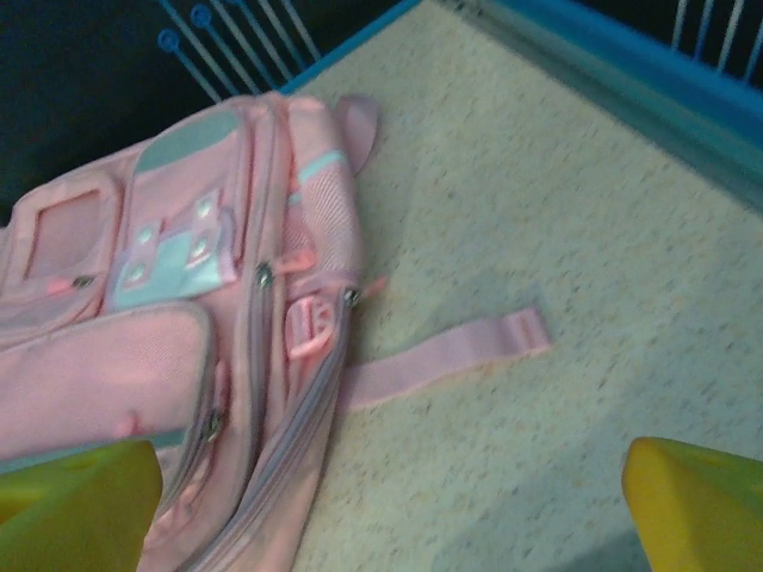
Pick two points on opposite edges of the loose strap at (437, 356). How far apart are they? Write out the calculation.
Actual size ≈ 2.5 cm
Opposite edges: (431, 337), (444, 377)
Apparent size = √((444 − 431)² + (377 − 337)²) = 42 px
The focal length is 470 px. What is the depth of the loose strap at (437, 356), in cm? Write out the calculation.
Distance from the camera = focal length × actual size / apparent size = 470 × 2.5 / 42 = 28.0 cm
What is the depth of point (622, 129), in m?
0.297
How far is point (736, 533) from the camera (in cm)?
6.5
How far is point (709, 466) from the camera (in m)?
0.076
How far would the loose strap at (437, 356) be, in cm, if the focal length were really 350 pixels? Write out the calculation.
Distance from the camera = focal length × actual size / apparent size = 350 × 2.5 / 42 = 20.8 cm
